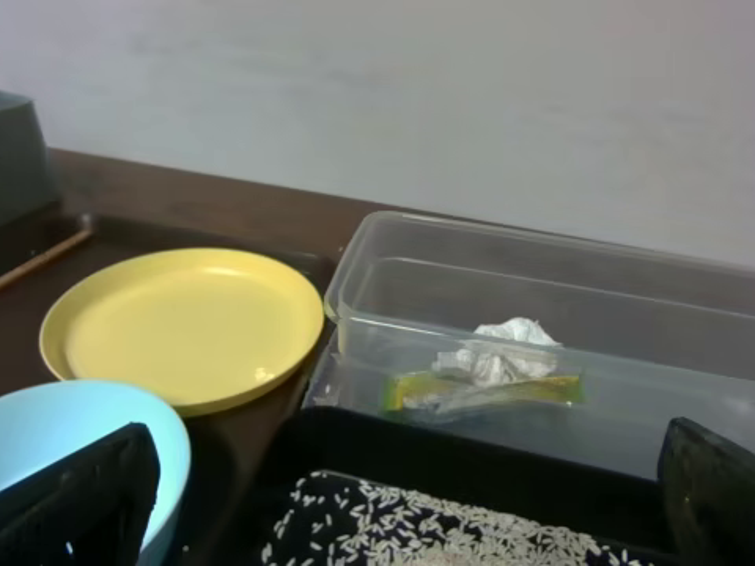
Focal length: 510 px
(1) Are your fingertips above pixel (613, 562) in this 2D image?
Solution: Yes
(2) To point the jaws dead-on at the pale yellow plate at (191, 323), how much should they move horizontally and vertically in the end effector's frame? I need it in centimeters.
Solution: Left: 15.5 centimeters and down: 11.4 centimeters
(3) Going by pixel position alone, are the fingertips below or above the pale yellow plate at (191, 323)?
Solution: Below
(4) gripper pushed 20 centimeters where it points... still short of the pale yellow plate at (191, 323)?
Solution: Yes
